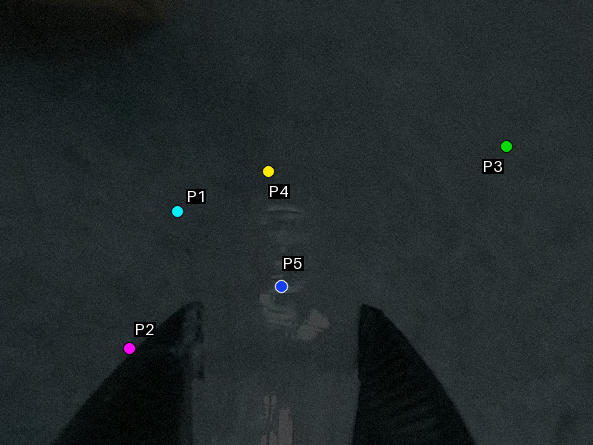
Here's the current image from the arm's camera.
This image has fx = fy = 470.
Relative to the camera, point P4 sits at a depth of 17.6 centimetres.
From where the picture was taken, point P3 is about 18.2 centimetres away.
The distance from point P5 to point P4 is 4.6 centimetres.
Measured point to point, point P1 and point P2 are 5.9 centimetres apart.
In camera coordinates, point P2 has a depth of 18.7 centimetres.
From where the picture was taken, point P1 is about 17.6 centimetres away.
